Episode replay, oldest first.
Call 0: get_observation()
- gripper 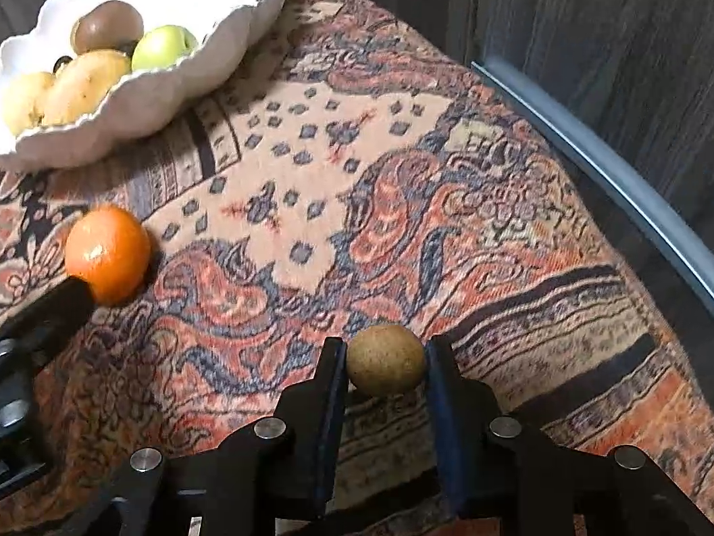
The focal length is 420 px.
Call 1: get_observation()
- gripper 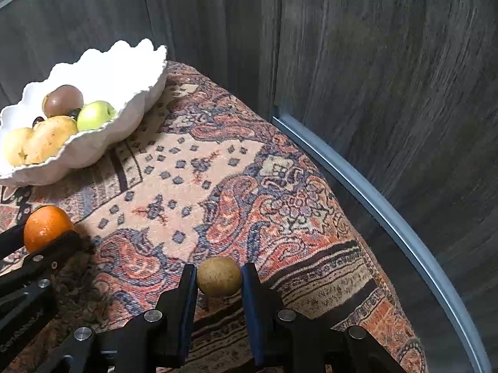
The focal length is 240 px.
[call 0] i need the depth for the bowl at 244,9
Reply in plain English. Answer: About 18.4cm from the camera.
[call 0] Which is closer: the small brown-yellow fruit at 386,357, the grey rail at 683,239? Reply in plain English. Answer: the small brown-yellow fruit
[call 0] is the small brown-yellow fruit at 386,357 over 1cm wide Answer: yes
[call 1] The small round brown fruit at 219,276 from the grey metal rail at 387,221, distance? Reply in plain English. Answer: Roughly 24.8cm.
